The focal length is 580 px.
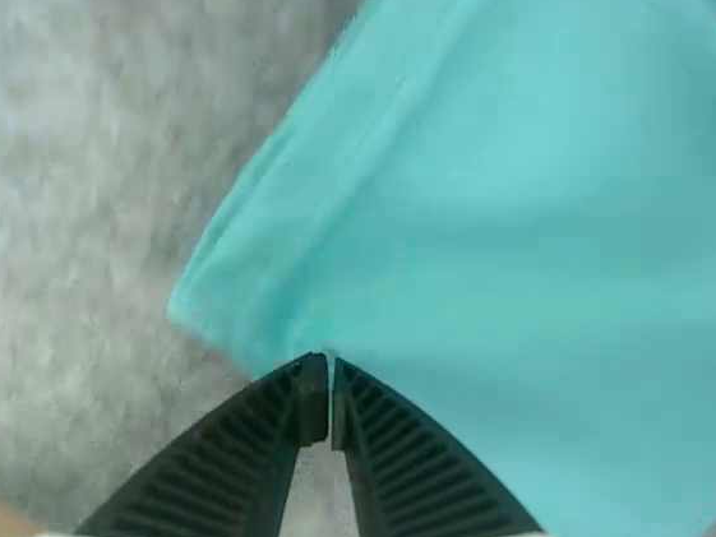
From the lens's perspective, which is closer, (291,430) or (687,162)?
(291,430)

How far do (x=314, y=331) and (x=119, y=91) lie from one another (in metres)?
0.08

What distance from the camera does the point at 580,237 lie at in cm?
14.8

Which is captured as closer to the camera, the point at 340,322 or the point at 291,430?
the point at 291,430

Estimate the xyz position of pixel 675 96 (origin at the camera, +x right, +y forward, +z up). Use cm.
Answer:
(7.6, 14.0, 4.1)

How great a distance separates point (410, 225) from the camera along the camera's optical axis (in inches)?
5.70

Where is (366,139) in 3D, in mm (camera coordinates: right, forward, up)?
(2, 139, 31)

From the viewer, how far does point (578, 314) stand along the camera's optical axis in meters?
0.15

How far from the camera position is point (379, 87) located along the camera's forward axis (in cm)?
14.1

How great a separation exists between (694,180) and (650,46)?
0.04 m

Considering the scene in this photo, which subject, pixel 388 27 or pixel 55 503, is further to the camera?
pixel 55 503

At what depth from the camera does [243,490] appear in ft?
0.29

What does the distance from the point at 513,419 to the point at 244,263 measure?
0.08 metres

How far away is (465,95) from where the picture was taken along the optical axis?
138 millimetres

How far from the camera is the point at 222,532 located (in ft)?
0.27

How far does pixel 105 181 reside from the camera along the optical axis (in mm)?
148

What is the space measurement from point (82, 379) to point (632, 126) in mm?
160
